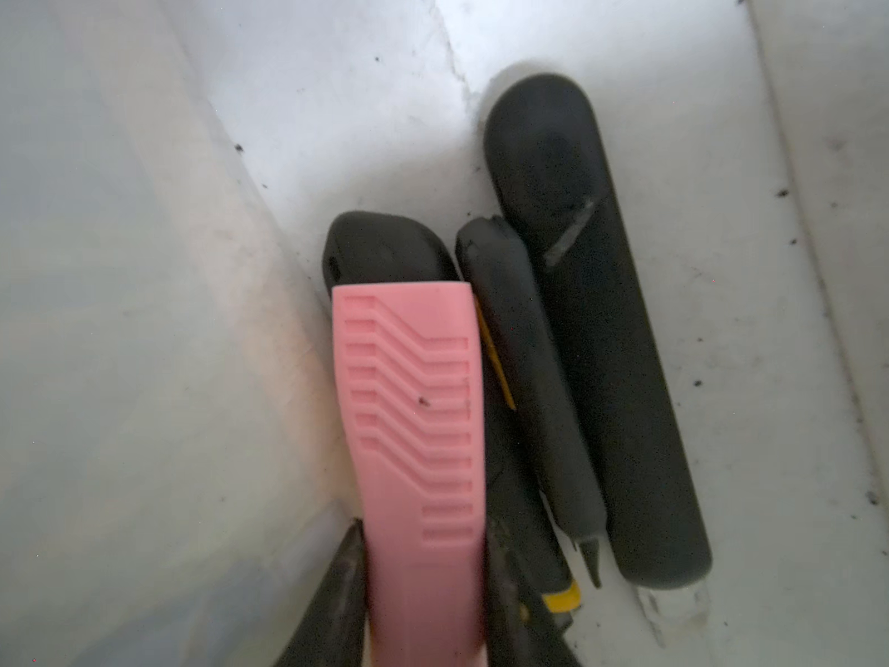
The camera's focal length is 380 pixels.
how long the art knife located at (529, 392) is? No need to be exact. Write numbers in words.
one hundred five millimetres
From this vantage point, how far off is the art knife located at (529, 392)? No need to be exact. Write numbers in words.
one hundred seven millimetres
Before I do anything, I need to know how wide the art knife located at (529, 392) is. No need to be exact. Write numbers in words.
sixteen millimetres
